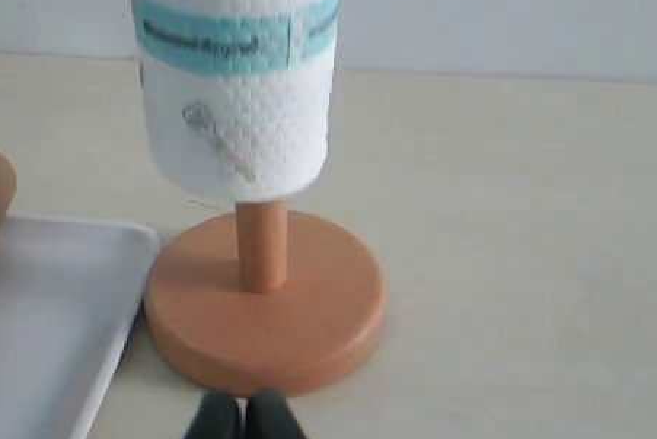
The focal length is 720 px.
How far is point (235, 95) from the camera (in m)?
0.24
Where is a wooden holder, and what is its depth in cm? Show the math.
Pixel: (265, 298)
Edges: (146, 302), (383, 295)
Size in the image = √((383 - 146)² + (302 - 295)²) = 237 px
Real size ≈ 12.2 cm
Depth = focal length · real size / size in the image = 720 · 12.2 / 237 = 37.1 cm
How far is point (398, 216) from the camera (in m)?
0.47
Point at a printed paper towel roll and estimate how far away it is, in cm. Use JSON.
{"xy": [236, 6], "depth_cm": 22.4}
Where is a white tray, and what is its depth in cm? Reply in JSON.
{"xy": [6, 414], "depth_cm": 33.7}
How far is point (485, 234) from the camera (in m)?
0.45
